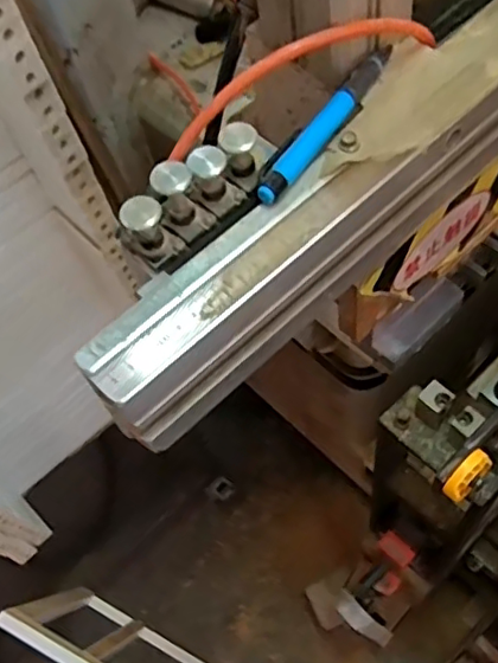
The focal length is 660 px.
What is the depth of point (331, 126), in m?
0.344
